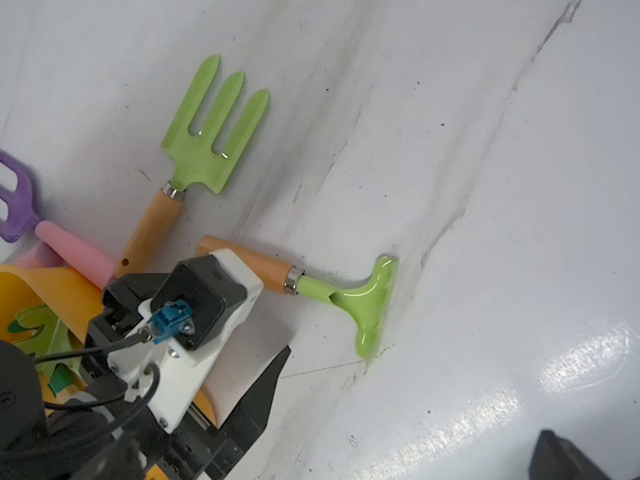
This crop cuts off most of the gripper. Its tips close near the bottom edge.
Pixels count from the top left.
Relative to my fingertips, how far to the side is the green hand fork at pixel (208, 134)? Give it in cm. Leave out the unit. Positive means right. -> -11.4
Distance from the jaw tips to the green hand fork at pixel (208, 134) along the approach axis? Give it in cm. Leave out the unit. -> 28.1
